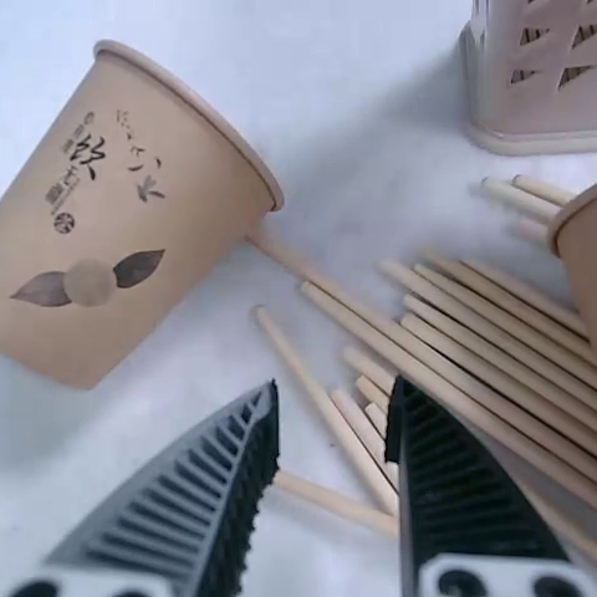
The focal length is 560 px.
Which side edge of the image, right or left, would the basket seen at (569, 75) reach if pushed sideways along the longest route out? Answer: left
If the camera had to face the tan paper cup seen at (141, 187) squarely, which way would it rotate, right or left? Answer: left
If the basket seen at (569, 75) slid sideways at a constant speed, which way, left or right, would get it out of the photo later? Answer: left
